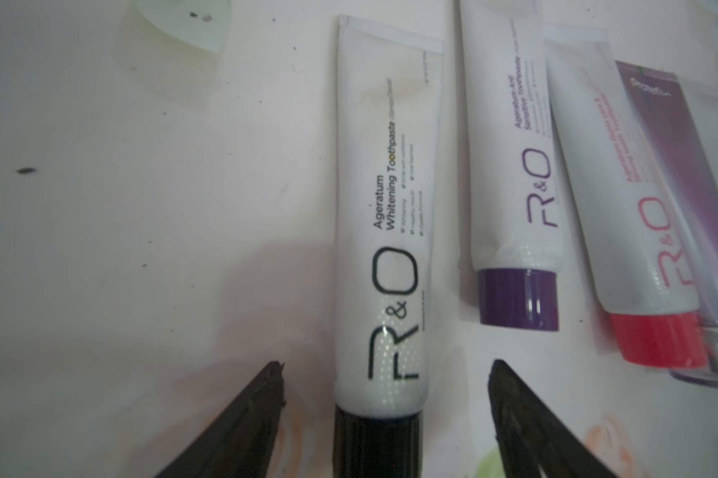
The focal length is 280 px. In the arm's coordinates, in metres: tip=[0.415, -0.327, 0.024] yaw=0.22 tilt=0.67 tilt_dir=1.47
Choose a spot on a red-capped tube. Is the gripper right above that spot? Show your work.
Red-capped tube: at (612, 220)
Where the gripper would land: (392, 381)
Gap right in the picture ≈ 0.100 m
Gap up in the picture ≈ 0.056 m
Picture right, in the arm's axes = (cos(yaw), sin(yaw)) = (cos(0.22), sin(0.22)) = (0.976, 0.218)
Picture up, in the arm's axes = (-sin(yaw), cos(yaw)) = (-0.218, 0.976)
Move = gap right × picture right + gap up × picture up = 0.100 × (0.976, 0.218) + 0.056 × (-0.218, 0.976) = (0.085, 0.076) m
Goal = tip + move = (0.415, -0.327) + (0.085, 0.076) = (0.500, -0.251) m
Length of the move = √(0.085² + 0.076²) = 0.114 m
Lined up (within 0.02 m)? 0.114 ≥ 0.02, so no
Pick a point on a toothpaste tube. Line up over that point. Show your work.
Toothpaste tube: at (382, 220)
Where the gripper would land: (392, 381)
Gap right in the picture ≈ -0.006 m
Gap up in the picture ≈ 0.051 m
Picture right, in the arm's axes = (cos(yaw), sin(yaw)) = (cos(0.22), sin(0.22)) = (0.976, 0.218)
Picture up, in the arm's axes = (-sin(yaw), cos(yaw)) = (-0.218, 0.976)
Move = gap right × picture right + gap up × picture up = -0.006 × (0.976, 0.218) + 0.051 × (-0.218, 0.976) = (-0.017, 0.048) m
Goal = tip + move = (0.415, -0.327) + (-0.017, 0.048) = (0.398, -0.279) m
Length of the move = √((-0.017)² + 0.048²) = 0.051 m
Lined up before the move (within 0.02 m)? 0.051 ≥ 0.02, so no
